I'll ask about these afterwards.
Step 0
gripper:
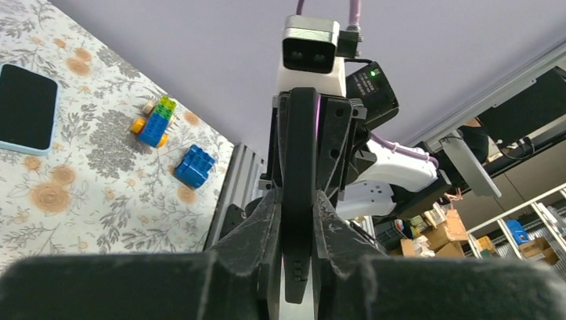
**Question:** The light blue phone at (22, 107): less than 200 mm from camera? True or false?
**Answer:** false

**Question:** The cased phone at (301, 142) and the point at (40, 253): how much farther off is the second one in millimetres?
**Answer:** approx. 286 mm

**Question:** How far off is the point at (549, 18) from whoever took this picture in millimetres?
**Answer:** approx. 645 mm

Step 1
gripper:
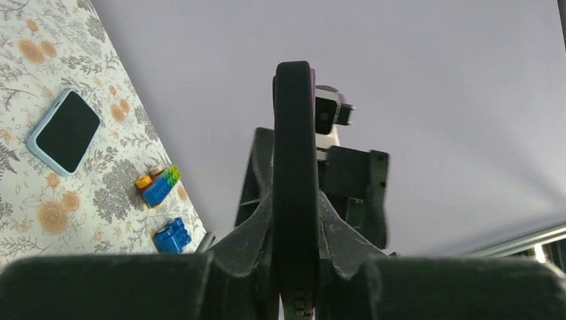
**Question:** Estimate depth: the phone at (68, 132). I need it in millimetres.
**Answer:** approx. 533 mm

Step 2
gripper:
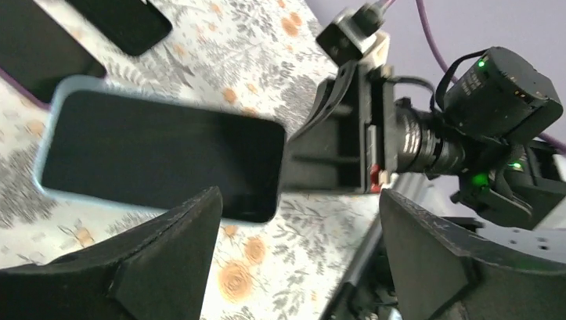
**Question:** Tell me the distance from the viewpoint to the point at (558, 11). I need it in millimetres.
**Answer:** approx. 495 mm

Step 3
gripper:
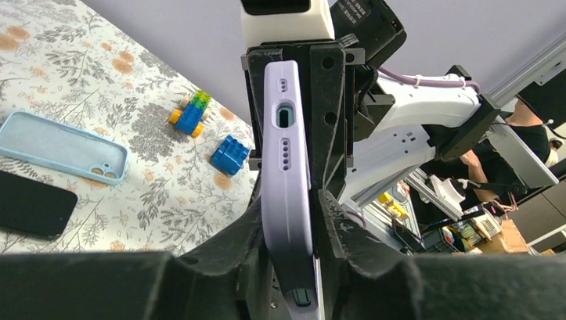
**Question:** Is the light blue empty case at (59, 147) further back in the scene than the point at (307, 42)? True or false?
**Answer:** true

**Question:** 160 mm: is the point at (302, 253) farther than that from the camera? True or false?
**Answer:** false

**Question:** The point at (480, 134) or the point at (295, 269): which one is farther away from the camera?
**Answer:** the point at (480, 134)

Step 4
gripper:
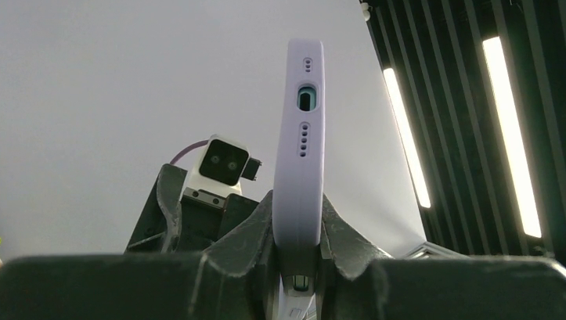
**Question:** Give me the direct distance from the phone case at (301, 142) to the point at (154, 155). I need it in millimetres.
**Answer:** approx. 724 mm

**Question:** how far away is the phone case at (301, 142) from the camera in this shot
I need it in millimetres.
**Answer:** approx. 96 mm

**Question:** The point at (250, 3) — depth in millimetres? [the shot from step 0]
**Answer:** approx. 677 mm

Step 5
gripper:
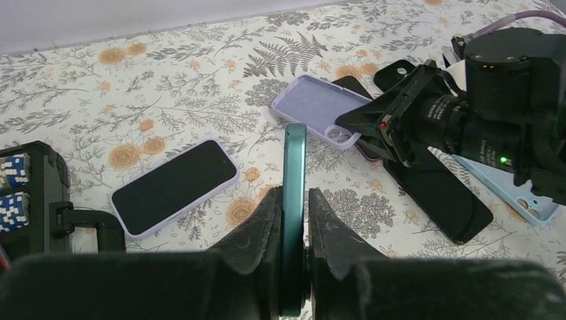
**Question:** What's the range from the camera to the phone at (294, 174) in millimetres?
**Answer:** approx. 114 mm

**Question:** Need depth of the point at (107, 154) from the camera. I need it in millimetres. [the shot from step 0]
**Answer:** approx. 566 mm

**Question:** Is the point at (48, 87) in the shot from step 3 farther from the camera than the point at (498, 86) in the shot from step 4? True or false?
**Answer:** false

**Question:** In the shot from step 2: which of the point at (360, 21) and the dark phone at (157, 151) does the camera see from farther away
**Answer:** the point at (360, 21)

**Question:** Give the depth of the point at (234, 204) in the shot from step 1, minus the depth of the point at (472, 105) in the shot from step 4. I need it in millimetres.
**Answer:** -1097 mm

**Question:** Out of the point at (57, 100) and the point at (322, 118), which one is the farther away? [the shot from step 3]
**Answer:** the point at (57, 100)

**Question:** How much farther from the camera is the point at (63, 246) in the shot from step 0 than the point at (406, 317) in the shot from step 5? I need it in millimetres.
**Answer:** 412 mm

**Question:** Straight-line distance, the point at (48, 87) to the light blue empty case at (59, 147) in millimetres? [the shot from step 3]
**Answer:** approx. 121 mm

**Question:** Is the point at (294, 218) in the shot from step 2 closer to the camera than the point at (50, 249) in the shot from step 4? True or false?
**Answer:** true

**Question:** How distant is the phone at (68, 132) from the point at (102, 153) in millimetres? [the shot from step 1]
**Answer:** approx. 83 mm

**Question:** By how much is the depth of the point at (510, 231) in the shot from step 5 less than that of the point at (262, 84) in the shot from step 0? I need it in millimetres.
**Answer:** 370 mm

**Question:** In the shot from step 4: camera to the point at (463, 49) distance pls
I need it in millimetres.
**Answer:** approx. 1920 mm

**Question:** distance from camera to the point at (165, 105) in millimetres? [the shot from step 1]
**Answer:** approx. 824 mm

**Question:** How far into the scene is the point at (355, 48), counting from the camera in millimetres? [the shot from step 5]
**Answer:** approx. 577 mm

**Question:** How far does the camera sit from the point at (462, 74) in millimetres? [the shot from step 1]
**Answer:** approx. 740 mm

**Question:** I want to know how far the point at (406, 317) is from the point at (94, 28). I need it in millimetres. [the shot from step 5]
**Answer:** approx. 678 mm

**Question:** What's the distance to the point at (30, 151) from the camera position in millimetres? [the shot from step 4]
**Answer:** approx. 689 mm

